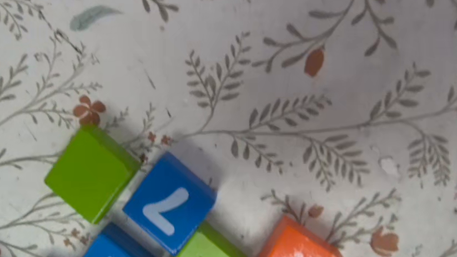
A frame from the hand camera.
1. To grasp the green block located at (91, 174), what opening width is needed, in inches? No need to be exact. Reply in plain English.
The physical width of the green block located at (91, 174) comes out to 1in.
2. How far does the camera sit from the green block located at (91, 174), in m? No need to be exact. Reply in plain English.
The green block located at (91, 174) has a depth from the camera of 0.16m.
